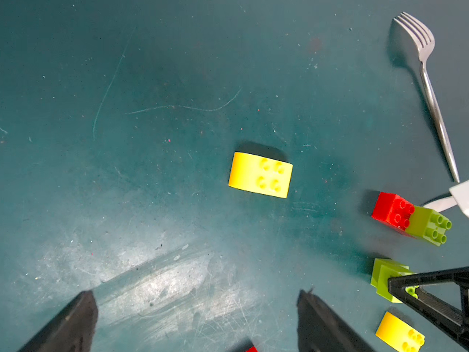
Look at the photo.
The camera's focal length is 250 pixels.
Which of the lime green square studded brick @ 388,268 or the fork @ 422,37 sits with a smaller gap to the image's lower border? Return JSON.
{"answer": "the lime green square studded brick"}
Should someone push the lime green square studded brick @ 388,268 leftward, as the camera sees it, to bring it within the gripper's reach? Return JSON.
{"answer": "yes"}
